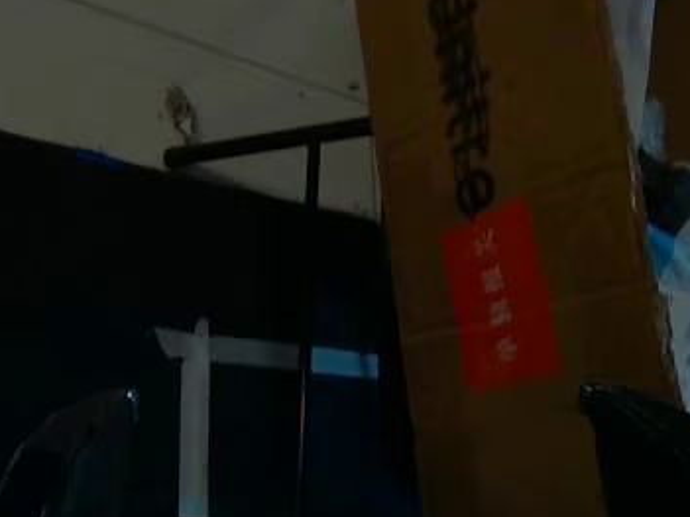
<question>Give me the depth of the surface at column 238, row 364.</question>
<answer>The surface at column 238, row 364 sits about 90.4 cm away.</answer>
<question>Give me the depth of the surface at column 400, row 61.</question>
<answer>The surface at column 400, row 61 sits about 53.4 cm away.</answer>
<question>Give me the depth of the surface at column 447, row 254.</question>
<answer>The surface at column 447, row 254 sits about 49.4 cm away.</answer>
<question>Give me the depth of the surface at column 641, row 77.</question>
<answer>The surface at column 641, row 77 sits about 41.5 cm away.</answer>
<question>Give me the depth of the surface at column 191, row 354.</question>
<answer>The surface at column 191, row 354 sits about 87.0 cm away.</answer>
